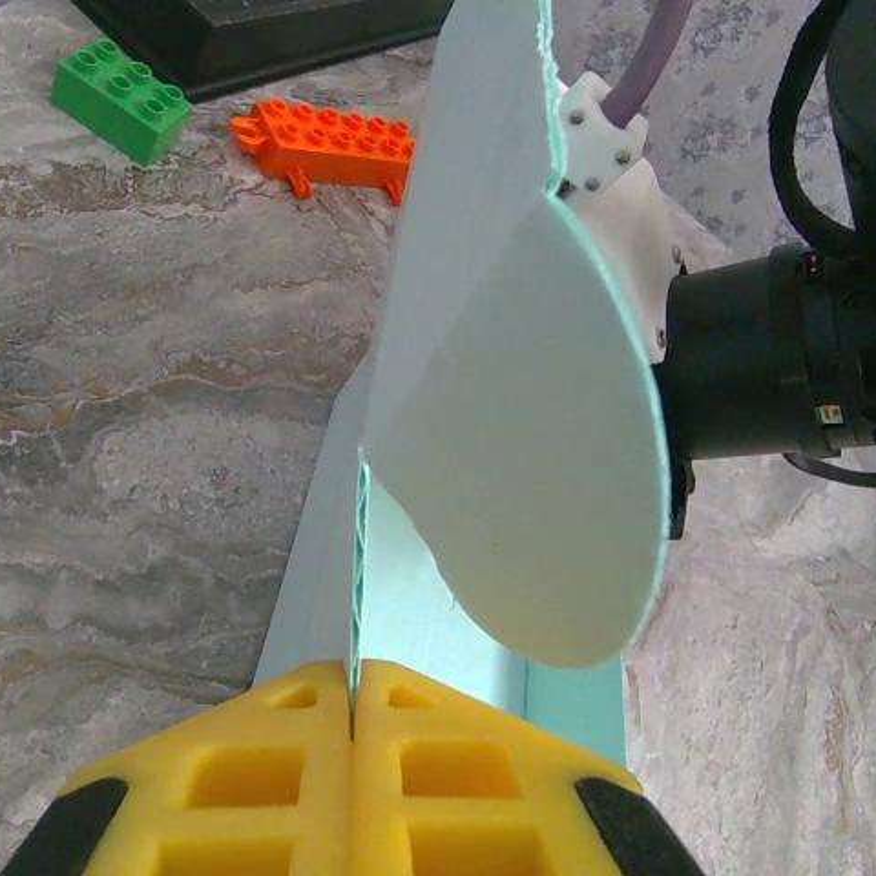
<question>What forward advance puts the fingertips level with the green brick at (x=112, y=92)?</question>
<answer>About 254 millimetres.</answer>
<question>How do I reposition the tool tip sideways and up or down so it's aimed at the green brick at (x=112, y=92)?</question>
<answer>Left by 96 millimetres and up by 74 millimetres.</answer>
